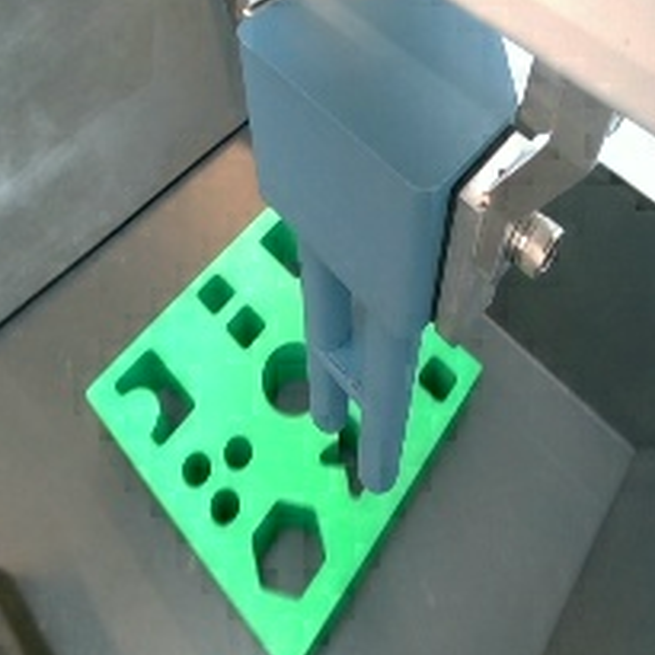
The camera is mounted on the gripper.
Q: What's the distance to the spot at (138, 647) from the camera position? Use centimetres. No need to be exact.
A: About 37 centimetres.
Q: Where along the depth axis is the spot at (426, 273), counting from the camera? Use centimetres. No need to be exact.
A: About 13 centimetres.
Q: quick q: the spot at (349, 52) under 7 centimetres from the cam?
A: No.
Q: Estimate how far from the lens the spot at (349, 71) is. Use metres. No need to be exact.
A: About 0.12 metres.
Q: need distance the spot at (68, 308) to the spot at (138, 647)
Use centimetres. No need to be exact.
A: About 26 centimetres.
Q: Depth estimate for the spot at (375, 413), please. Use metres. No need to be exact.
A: About 0.19 metres.
